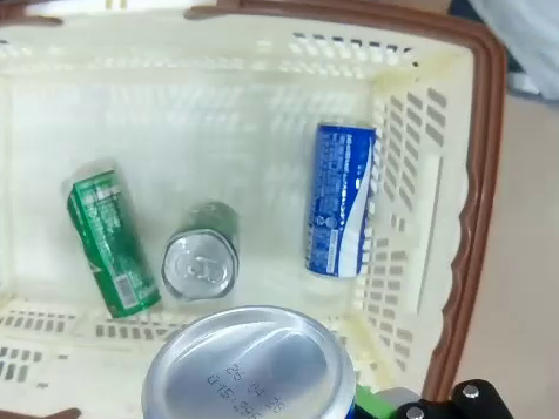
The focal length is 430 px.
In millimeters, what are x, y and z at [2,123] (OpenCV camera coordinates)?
(-274, -92, 358)

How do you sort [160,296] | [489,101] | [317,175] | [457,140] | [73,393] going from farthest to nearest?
[160,296], [317,175], [73,393], [457,140], [489,101]

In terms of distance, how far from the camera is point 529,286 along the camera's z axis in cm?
44.3

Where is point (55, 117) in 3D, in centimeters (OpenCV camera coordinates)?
(-21.7, -9.4, 37.1)

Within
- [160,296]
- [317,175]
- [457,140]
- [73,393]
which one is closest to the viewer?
[457,140]

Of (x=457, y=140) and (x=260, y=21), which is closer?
(x=260, y=21)

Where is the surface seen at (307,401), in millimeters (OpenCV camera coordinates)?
(7, 45, 93)

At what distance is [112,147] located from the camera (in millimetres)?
382

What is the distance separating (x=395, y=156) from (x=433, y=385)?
17.9 centimetres

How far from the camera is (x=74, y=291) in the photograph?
401 mm

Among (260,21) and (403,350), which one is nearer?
(260,21)

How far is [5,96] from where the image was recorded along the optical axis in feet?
1.163

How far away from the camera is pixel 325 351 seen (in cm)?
10.4

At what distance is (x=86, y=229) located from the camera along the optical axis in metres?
0.342

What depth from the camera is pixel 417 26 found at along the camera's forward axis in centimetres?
18.8

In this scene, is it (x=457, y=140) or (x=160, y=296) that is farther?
(x=160, y=296)

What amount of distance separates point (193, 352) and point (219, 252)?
6.74 inches

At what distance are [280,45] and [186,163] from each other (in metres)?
0.165

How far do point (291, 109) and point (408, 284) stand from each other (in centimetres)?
19.3

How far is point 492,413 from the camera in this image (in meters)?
0.092

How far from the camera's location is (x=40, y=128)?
0.371 m

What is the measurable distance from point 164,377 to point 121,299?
0.281m

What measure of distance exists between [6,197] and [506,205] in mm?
531
